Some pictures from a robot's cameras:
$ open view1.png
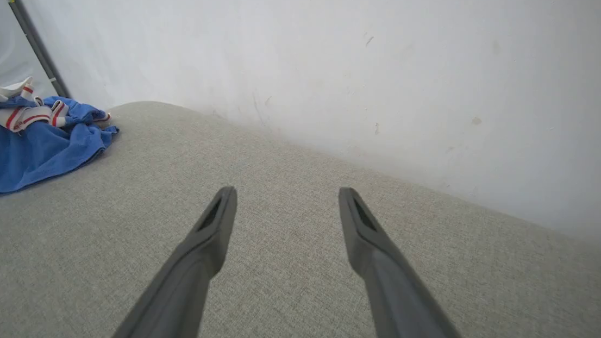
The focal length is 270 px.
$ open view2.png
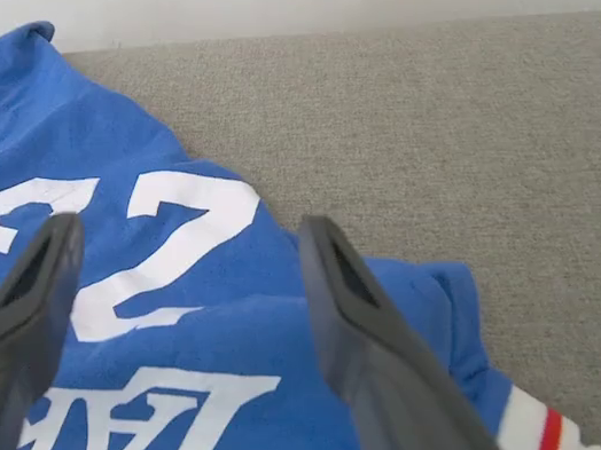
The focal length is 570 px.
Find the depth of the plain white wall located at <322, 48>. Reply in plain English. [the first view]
It's roughly 39.7 cm from the lens.
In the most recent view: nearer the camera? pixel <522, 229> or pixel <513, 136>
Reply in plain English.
Pixel <522, 229>, it seems.
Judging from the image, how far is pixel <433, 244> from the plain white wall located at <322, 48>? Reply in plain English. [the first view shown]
Roughly 30.5 cm in a straight line.
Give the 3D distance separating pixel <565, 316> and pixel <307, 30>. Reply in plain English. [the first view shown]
Somewhere around 40.9 cm.
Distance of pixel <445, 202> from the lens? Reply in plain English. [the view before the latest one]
27.1 cm from the camera.
